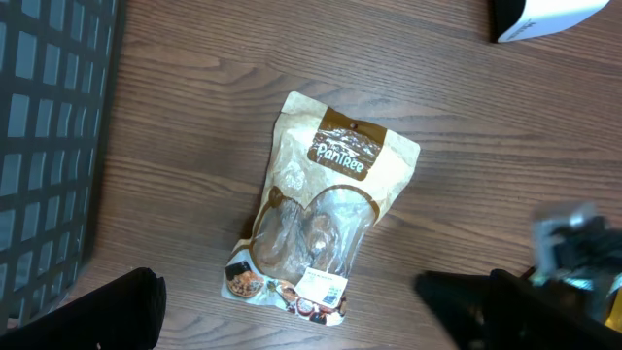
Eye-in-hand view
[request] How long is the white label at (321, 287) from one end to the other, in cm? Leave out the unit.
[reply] 4.7
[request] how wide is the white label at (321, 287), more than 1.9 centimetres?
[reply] Yes
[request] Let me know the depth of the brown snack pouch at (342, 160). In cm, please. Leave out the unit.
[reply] 33.7
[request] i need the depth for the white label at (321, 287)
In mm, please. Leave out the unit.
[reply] 326
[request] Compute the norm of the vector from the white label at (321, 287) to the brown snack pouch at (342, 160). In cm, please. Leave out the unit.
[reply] 13.4
